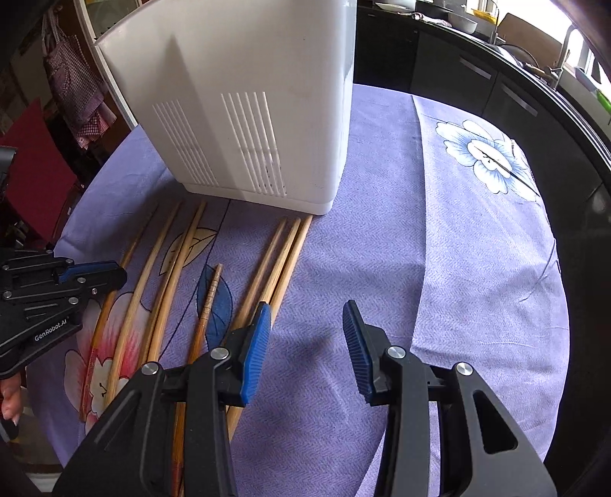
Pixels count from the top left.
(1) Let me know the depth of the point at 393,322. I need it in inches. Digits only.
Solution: 5.1
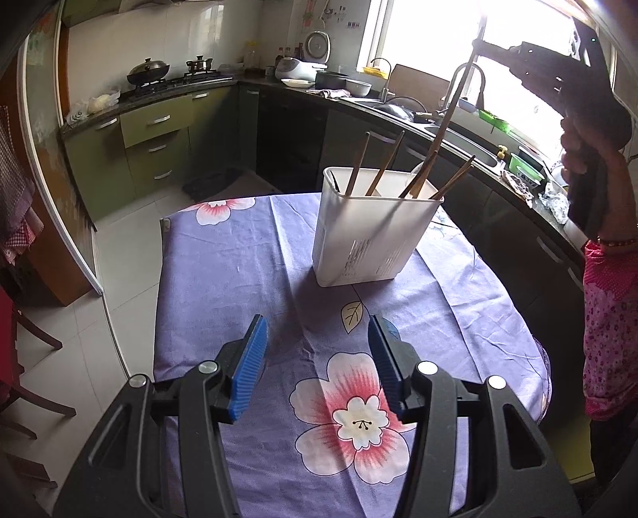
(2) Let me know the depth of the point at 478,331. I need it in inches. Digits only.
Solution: 12.9
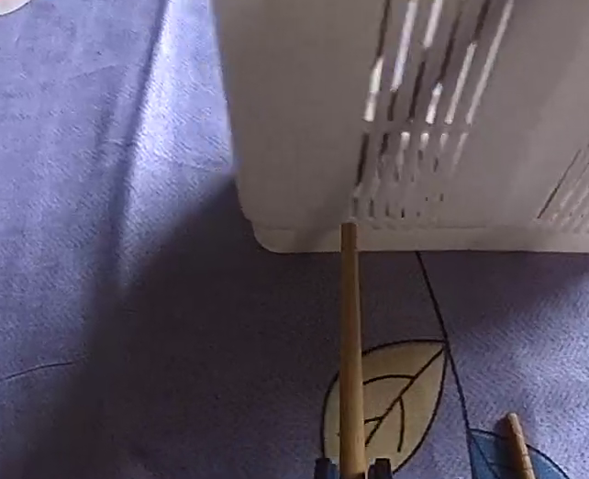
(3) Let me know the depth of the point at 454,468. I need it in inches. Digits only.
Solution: 5.4
